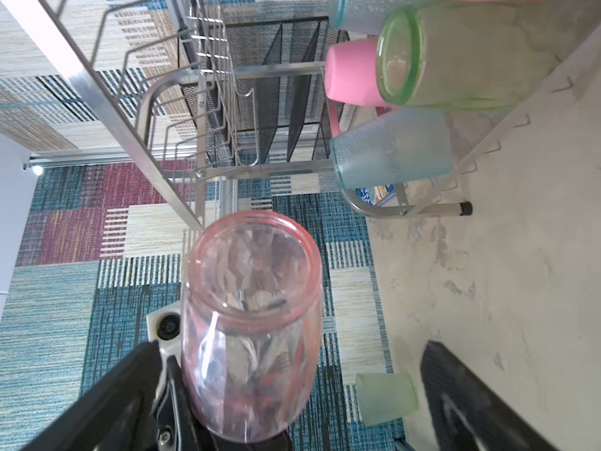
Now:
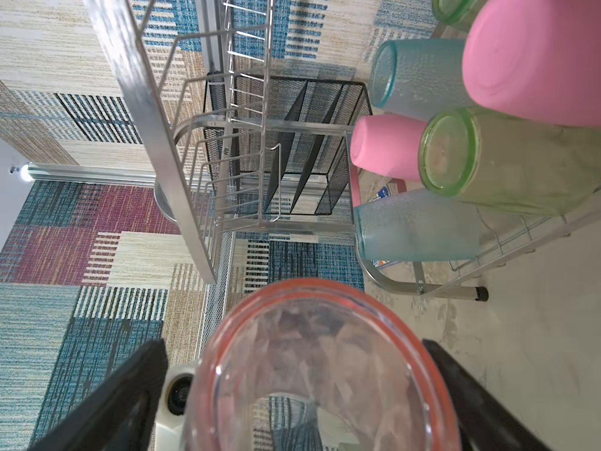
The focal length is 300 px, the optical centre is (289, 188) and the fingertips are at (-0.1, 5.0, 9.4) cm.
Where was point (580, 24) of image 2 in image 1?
out of view
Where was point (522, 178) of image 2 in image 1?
[476, 69]
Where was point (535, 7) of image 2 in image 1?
out of view
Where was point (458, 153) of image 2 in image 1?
[406, 54]
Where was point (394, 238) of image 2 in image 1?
[369, 162]
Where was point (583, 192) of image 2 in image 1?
[539, 75]
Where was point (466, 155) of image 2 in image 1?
[411, 53]
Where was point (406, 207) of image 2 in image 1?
[378, 130]
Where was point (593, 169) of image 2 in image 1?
[548, 48]
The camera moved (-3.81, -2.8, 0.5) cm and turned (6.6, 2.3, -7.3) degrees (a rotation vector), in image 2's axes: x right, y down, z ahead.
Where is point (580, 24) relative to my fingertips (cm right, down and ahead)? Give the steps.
Match in image 1: out of view, so can't triangulate
Estimated depth ≈ 12.9 cm
Right of the camera ≈ 12.5 cm
Down from the camera ≈ -6.6 cm
Offset = (right, down, depth) − fingertips = (12.5, -6.6, 12.9) − (-0.1, 5.0, 9.4) = (12.6, -11.6, 3.5) cm
Between the fingers? no
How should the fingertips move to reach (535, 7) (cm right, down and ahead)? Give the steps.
Match in image 1: out of view, so can't triangulate
Estimated depth ≈ 13.6 cm
Right of the camera ≈ 11.2 cm
Down from the camera ≈ -7.7 cm
Offset = (right, down, depth) − fingertips = (11.2, -7.7, 13.6) − (-0.1, 5.0, 9.4) = (11.3, -12.7, 4.2) cm
Between the fingers? no
